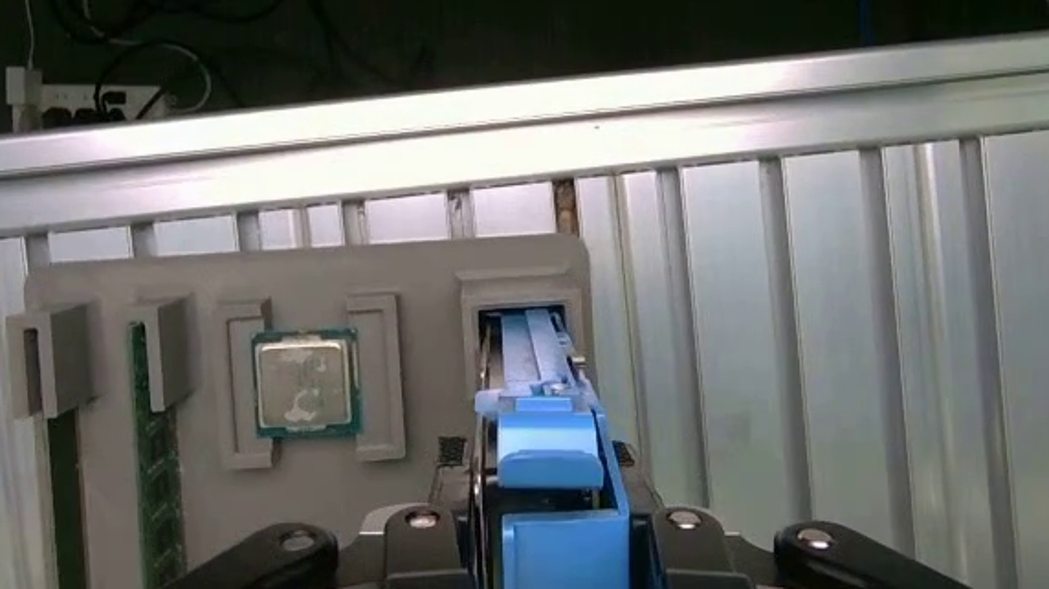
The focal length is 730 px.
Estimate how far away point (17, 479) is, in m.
0.27
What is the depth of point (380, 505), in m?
0.27
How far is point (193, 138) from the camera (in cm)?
26.9
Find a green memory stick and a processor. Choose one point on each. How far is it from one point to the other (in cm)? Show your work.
Green memory stick: at (145, 472), depth ~ 24.2 cm
Processor: at (307, 386), depth ~ 25.2 cm
Gap in the image plane ~ 5.8 cm
Depth gap = 25.2 - 24.2 = 1.0 cm
Total distance = sqrt(gap in the image plane**2 + depth gap**2) = sqrt(5.8**2 + 1.0**2) = 5.9 cm
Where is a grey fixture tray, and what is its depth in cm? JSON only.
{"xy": [395, 270], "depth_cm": 26.5}
